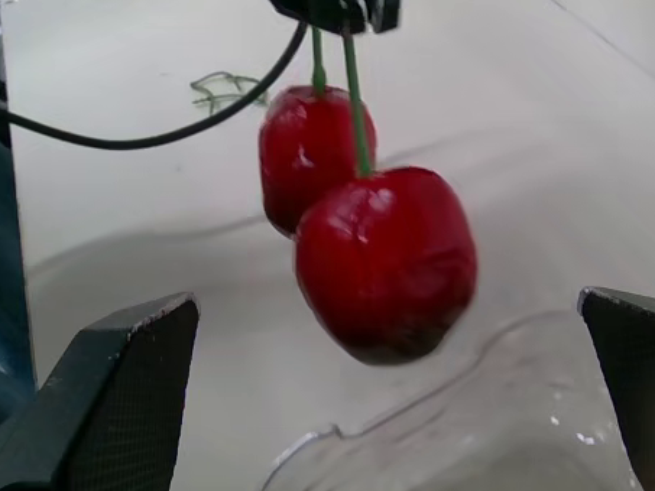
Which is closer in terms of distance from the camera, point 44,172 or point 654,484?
point 654,484

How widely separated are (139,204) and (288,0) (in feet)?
0.95

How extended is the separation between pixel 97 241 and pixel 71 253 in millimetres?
17

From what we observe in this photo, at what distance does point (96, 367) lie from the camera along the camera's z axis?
67 millimetres

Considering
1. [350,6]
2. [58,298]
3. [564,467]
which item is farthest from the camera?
[58,298]

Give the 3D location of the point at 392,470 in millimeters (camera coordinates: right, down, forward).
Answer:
(26, 90, 225)

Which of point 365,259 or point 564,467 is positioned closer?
point 365,259

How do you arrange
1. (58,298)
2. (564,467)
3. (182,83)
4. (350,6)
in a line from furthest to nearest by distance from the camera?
(182,83), (58,298), (564,467), (350,6)

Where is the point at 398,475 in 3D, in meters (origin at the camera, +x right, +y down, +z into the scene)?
(0.028, 0.092, 0.223)

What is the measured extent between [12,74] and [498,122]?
1.242ft

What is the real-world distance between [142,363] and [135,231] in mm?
275

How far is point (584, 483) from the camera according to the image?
0.21 meters

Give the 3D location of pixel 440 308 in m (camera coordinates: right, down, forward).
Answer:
(0.017, 0.009, 0.084)

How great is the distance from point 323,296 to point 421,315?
1.6 cm

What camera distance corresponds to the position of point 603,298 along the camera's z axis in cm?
9.6

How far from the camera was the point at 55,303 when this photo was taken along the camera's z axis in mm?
316

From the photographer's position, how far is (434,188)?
0.09 metres

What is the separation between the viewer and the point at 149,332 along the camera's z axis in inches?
3.15

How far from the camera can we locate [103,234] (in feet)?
1.11

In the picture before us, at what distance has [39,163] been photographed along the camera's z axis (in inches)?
15.32

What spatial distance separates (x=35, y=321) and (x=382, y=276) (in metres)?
0.29

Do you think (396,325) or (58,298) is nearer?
(396,325)

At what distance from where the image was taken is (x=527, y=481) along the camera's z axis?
212mm
